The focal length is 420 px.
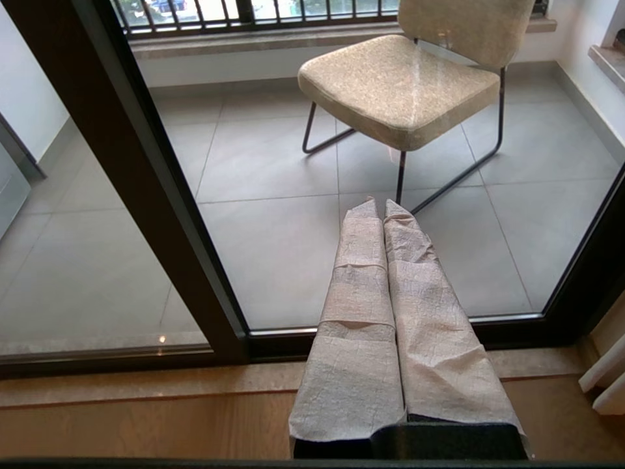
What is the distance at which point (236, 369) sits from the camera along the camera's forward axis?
1.249 metres

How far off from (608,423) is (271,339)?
92.2cm

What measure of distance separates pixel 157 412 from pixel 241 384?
23.6 cm

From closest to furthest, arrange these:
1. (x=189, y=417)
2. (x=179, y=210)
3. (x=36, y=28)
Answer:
(x=36, y=28) < (x=179, y=210) < (x=189, y=417)

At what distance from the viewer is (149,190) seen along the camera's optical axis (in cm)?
77.7

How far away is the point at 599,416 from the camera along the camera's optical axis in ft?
3.386

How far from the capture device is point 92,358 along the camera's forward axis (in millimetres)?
1265

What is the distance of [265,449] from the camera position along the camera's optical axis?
1.093 m

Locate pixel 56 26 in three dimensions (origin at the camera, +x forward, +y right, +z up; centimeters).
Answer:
(57.7, -32.5, 26.5)

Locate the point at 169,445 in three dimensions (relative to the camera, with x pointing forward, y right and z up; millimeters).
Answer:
(1126, -369, -555)

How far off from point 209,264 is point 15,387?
79.4 centimetres

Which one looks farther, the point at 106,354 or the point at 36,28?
the point at 106,354

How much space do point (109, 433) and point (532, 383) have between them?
1163mm

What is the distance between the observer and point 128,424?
1181 millimetres

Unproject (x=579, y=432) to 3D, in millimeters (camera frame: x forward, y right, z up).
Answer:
(1015, 684, -506)

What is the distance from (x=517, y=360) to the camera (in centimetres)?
117.6

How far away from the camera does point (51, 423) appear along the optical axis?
1.211 metres

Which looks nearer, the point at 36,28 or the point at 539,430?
the point at 36,28

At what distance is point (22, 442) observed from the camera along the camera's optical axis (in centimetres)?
118.3

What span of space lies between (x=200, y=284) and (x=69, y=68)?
510 mm

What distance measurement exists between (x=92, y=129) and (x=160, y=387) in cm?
81.9

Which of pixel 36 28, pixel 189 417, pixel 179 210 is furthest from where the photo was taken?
pixel 189 417

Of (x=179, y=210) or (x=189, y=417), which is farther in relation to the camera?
(x=189, y=417)
